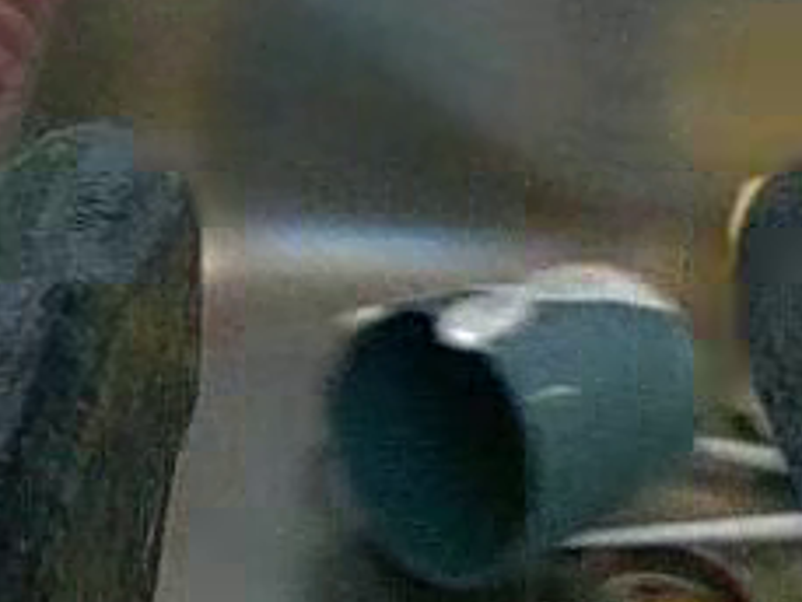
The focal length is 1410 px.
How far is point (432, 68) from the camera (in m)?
0.498
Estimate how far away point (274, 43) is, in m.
0.479
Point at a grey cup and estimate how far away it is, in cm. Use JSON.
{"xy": [516, 414], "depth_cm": 39.0}
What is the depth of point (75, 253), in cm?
8.4
